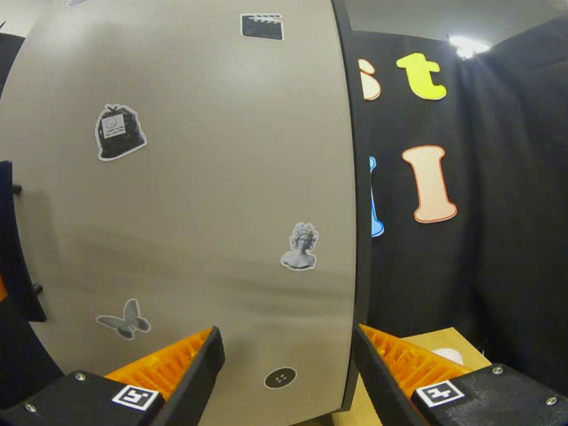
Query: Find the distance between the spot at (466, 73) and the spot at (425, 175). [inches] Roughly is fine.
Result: 25
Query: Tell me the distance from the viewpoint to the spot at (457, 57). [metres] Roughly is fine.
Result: 0.85
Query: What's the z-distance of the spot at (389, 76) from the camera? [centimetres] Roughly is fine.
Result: 86
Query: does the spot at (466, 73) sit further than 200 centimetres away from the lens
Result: no
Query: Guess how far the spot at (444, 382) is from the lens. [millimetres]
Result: 63
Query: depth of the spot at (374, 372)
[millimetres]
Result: 97
